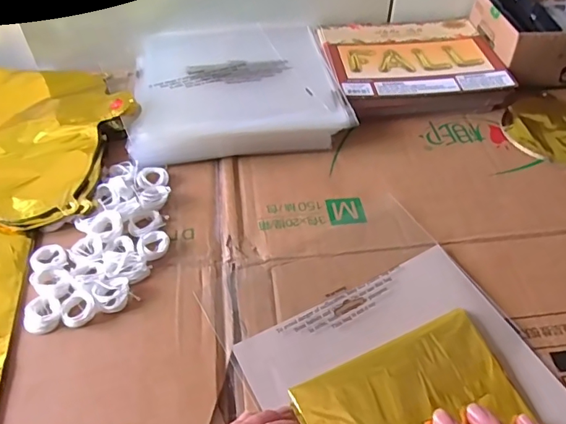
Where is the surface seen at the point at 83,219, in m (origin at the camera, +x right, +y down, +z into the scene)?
(-0.182, 0.007, 0.451)

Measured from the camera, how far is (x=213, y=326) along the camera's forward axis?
385 mm

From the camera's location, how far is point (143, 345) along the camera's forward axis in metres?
0.373

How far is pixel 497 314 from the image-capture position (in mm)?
385

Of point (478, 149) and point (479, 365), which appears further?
point (478, 149)

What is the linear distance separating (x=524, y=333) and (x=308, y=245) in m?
0.181

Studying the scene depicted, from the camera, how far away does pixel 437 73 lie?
57.2 cm

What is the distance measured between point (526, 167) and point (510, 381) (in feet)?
0.788

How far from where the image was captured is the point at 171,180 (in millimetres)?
498

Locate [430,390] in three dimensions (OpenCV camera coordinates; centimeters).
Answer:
(10.2, 12.3, 34.5)

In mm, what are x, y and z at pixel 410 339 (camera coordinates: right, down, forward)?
(93, 93, 364)

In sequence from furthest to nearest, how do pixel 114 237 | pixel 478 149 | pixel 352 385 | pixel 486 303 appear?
pixel 478 149 → pixel 114 237 → pixel 486 303 → pixel 352 385

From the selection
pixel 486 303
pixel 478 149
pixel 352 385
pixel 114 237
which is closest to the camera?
pixel 352 385

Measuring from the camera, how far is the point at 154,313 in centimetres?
39.2

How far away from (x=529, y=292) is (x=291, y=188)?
226 millimetres

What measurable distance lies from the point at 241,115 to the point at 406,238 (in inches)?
8.38

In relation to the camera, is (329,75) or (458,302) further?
(329,75)

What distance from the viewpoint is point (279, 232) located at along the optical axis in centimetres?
44.7

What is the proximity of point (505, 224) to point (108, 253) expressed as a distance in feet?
1.160

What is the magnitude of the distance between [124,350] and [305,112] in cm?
29.4

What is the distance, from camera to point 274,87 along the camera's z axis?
557mm

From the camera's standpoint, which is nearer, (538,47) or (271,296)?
(271,296)

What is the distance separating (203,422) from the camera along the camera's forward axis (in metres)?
0.337
